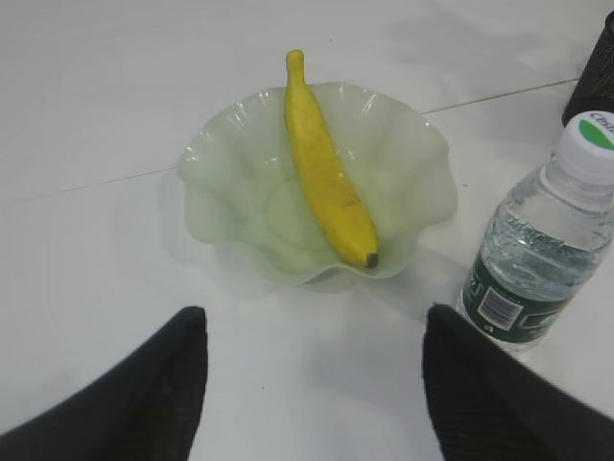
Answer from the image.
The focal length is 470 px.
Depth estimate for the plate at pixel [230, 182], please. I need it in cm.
40.8
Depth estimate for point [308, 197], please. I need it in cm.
38.9
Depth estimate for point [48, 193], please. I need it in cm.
43.4
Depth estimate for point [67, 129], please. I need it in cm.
49.3
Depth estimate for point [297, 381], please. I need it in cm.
31.5
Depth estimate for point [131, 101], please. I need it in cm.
52.1
